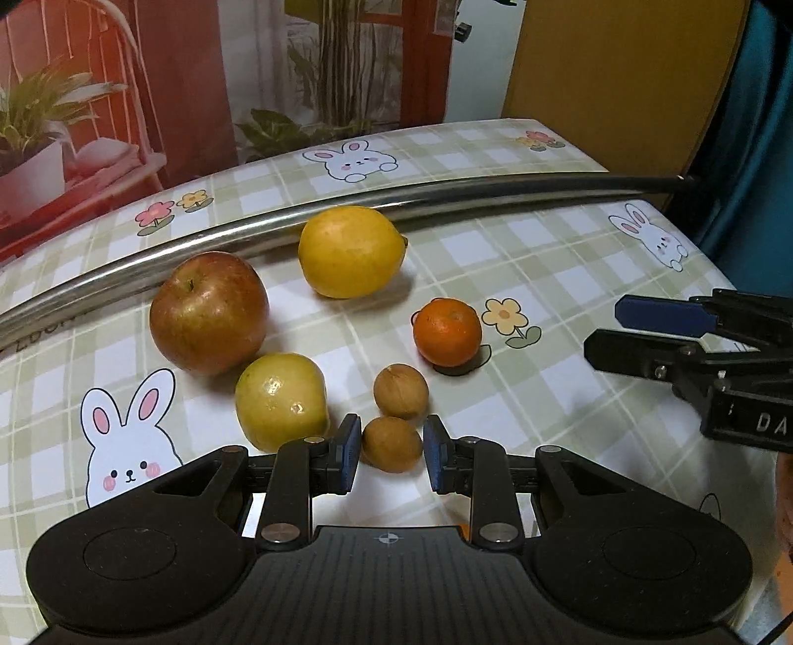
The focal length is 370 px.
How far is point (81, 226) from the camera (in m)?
0.278
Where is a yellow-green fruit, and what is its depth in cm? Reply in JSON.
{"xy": [279, 395], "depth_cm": 14.7}
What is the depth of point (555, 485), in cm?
7.6
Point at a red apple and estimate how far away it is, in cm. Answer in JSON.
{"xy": [207, 314], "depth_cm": 15.7}
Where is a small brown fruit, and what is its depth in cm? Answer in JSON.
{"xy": [400, 386], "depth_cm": 17.4}
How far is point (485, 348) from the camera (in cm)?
21.7
